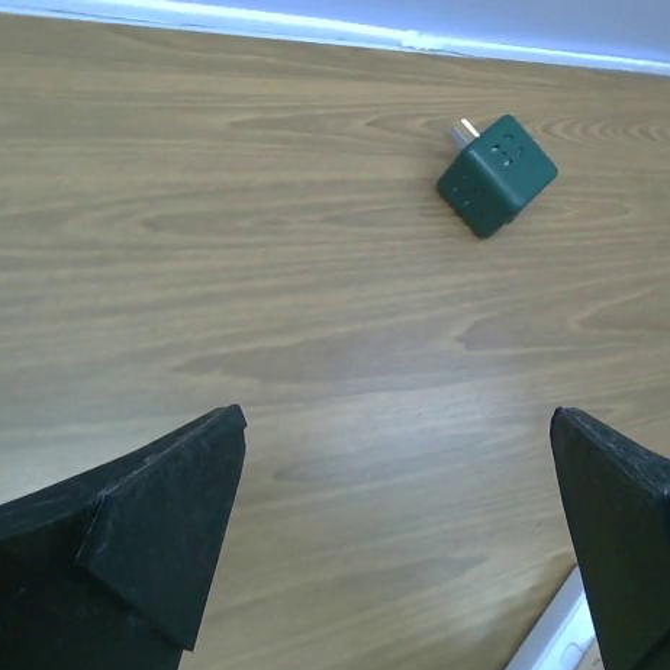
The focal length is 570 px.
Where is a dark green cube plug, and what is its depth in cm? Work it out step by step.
Location: (496, 174)
Edges: (448, 203), (528, 133)
Apparent span = √((528 - 448)² + (203 - 133)²) = 106 px
True span ≈ 7.3 cm
Depth = focal length · true span / apparent span = 570 · 7.3 / 106 = 39.3 cm
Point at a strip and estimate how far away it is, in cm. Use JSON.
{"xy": [554, 660], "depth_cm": 35.1}
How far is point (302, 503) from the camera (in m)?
0.346
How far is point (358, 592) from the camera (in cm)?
34.7
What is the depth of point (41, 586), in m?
0.071
